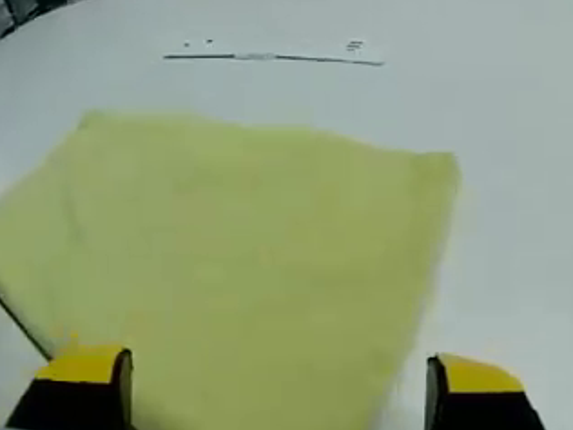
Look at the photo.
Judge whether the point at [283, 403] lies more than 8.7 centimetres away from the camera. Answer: yep
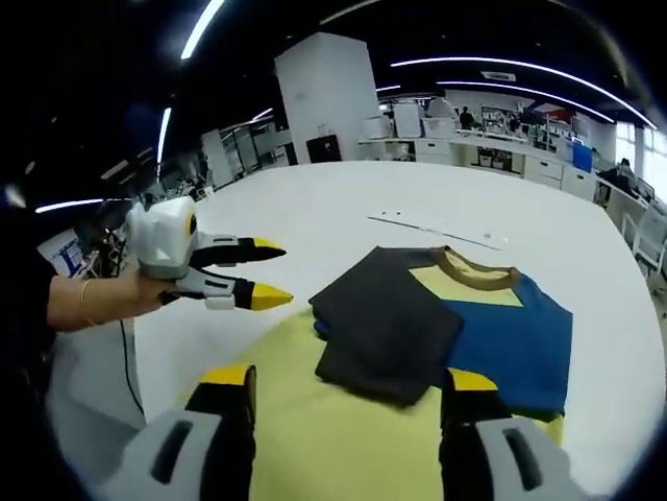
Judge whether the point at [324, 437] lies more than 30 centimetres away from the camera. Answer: nope
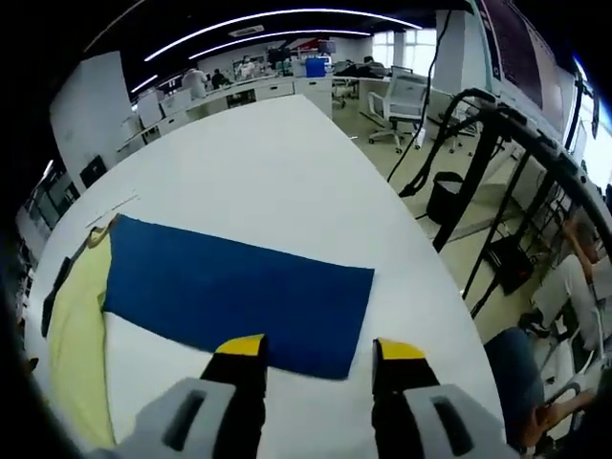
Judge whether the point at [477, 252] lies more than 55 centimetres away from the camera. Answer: yep
